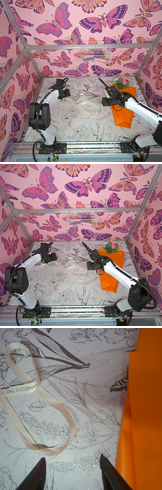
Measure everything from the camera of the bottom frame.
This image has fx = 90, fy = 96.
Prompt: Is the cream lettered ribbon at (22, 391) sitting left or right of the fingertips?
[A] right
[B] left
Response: B

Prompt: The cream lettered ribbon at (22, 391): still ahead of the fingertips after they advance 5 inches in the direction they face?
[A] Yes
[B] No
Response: A

